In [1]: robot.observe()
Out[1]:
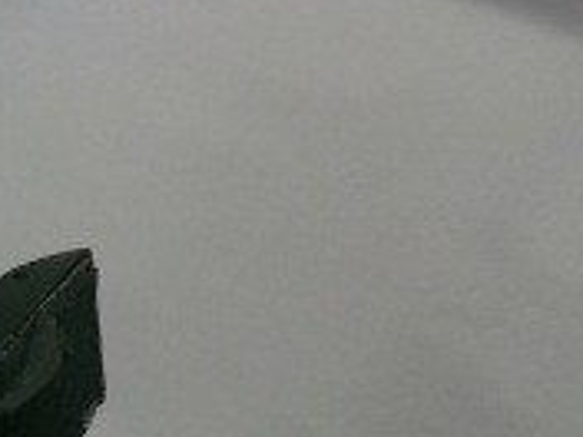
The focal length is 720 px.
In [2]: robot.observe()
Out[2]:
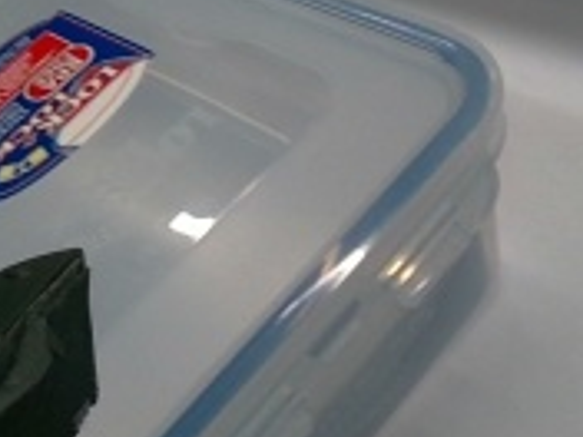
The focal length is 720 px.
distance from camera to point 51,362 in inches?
3.1 inches
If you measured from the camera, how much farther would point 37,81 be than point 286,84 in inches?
1.1 inches
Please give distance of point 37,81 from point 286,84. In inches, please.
2.6 inches
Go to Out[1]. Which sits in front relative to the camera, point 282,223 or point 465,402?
Point 465,402
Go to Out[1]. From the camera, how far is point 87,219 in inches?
8.0 inches
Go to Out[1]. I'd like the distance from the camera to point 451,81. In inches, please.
8.8 inches
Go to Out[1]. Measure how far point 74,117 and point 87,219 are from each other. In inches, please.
1.5 inches
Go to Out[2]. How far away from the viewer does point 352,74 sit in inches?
5.7 inches
